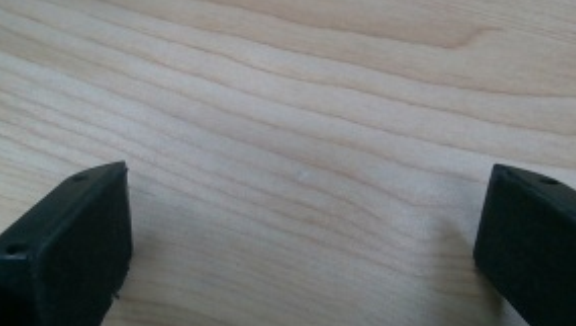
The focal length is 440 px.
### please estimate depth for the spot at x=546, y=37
Close to 5.5 in.

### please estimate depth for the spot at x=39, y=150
Close to 4.5 in.

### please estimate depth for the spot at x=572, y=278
Close to 2.7 in.

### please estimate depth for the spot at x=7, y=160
Close to 4.4 in.

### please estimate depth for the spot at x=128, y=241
Close to 3.6 in.

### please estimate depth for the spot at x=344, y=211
Close to 4.3 in.

